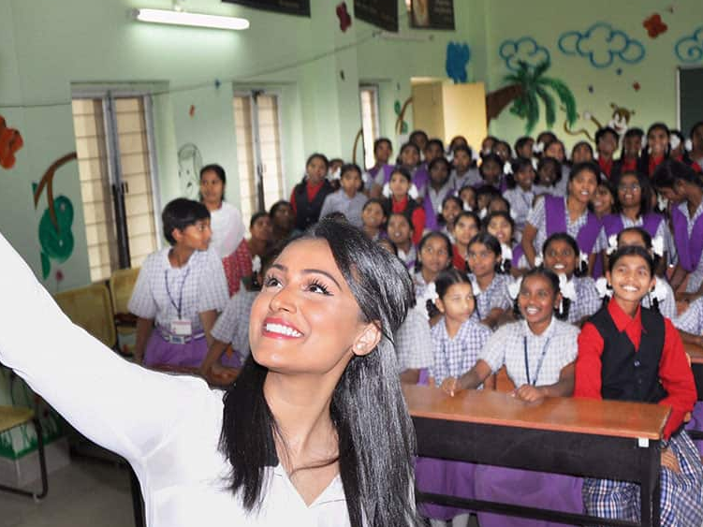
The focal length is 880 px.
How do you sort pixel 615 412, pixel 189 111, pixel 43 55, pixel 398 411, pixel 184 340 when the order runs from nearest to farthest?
pixel 398 411
pixel 615 412
pixel 184 340
pixel 43 55
pixel 189 111

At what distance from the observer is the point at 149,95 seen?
6.76m

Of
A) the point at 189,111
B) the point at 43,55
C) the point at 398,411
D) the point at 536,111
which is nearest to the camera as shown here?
the point at 398,411

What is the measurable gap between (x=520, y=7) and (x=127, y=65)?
8.29m

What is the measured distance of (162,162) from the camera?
6.86 meters

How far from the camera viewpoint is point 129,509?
4.46 m

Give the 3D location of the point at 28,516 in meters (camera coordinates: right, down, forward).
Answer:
(-1.66, 1.30, 4.45)

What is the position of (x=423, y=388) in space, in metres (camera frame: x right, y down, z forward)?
(0.30, 0.52, 3.62)

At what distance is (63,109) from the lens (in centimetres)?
551

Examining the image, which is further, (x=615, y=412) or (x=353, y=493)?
(x=615, y=412)

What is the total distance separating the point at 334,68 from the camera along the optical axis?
8.72m

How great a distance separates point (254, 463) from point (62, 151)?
185 inches

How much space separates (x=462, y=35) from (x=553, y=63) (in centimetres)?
139

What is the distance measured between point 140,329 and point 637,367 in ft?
7.70

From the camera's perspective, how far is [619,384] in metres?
3.46

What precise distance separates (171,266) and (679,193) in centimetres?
346

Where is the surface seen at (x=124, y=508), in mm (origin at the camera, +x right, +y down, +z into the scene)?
(-1168, 1265, 4481)

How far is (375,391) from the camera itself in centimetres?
140

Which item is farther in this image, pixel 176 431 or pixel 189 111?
pixel 189 111

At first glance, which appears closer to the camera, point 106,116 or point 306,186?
point 106,116

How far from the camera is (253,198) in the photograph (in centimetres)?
835

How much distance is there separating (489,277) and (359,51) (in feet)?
19.3

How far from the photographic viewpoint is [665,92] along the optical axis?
12.2 meters
